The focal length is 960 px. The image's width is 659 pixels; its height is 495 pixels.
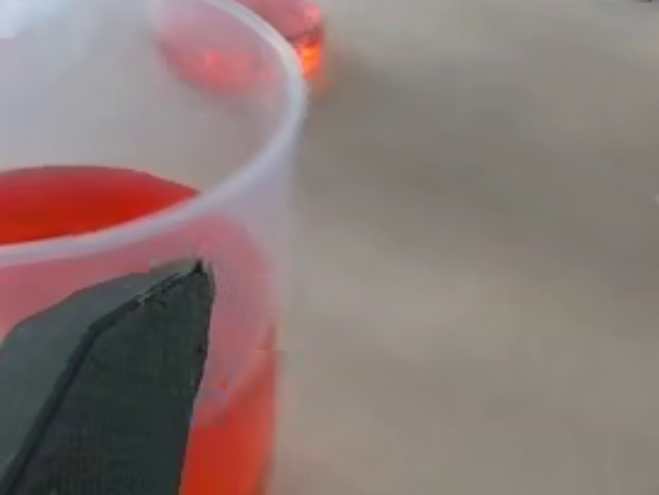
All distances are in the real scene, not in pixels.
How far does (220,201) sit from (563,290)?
5.68 inches

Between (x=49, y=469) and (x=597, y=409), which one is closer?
(x=49, y=469)

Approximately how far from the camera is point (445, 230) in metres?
0.28

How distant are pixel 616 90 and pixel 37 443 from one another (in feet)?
1.03

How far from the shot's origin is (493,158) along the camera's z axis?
310mm

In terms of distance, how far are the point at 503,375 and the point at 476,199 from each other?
0.07 metres

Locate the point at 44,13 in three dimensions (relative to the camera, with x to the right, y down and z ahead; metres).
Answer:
(-0.055, -0.046, 0.193)

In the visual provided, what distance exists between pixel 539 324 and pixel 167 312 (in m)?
0.18

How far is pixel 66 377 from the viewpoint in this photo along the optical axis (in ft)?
0.24

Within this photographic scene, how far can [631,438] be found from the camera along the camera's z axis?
8.69 inches

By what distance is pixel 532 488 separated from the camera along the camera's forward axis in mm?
209

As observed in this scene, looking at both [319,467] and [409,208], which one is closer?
[319,467]

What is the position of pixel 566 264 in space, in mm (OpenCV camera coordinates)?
(69, 5, 271)

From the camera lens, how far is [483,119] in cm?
32.5

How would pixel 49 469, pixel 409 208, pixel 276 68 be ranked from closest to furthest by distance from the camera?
pixel 49 469 → pixel 276 68 → pixel 409 208

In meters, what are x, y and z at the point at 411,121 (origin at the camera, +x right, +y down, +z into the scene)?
(0.029, -0.043, 0.324)

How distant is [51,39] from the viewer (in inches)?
7.64

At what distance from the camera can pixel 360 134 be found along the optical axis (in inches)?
12.49

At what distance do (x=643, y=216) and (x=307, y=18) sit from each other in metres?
0.14

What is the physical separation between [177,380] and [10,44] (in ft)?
0.41

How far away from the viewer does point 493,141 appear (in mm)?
317

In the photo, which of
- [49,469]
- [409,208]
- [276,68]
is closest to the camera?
[49,469]
